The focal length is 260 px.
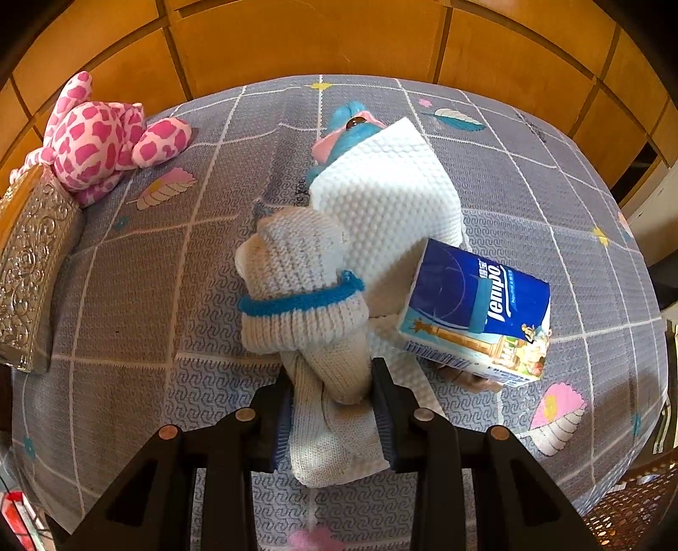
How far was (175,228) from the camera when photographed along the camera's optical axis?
0.17 meters

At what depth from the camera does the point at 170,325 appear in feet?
0.45

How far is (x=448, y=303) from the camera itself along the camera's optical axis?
0.10 meters

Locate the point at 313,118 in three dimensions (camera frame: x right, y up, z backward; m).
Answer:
(-0.020, 0.178, -0.217)

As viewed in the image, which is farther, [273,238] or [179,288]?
[179,288]

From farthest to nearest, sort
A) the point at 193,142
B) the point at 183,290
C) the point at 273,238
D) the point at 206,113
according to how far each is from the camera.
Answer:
1. the point at 206,113
2. the point at 193,142
3. the point at 183,290
4. the point at 273,238

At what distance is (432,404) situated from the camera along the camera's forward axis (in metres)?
0.12

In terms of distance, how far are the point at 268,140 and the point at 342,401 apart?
221 millimetres

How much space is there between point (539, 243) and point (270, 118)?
0.28 meters

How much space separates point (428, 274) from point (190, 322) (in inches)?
4.93

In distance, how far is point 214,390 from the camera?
0.12m

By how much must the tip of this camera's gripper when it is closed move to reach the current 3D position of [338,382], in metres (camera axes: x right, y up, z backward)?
(0.001, 0.004, 0.034)

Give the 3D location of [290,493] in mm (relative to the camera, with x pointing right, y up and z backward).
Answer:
(-21, -97, -100)

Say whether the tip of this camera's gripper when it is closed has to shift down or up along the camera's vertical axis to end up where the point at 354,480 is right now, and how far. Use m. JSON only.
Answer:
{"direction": "down", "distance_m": 0.054}

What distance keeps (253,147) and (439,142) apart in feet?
0.58

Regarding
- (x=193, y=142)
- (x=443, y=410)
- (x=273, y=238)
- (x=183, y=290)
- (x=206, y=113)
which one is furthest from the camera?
(x=206, y=113)

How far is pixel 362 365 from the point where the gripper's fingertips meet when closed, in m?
0.04

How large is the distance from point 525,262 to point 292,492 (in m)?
0.21

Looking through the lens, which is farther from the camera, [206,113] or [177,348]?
[206,113]

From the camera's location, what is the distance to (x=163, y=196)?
0.593 feet

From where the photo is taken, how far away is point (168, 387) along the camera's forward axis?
11.4 cm

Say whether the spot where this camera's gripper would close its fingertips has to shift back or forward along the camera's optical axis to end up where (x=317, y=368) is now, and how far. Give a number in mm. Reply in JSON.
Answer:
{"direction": "back", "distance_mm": 36}

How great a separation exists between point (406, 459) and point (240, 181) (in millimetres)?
205

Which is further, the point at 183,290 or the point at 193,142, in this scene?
the point at 193,142

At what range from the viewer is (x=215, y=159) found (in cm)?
19.6

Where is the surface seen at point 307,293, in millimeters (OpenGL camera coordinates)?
(-9, 1, -85)

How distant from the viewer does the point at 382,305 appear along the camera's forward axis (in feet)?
0.43
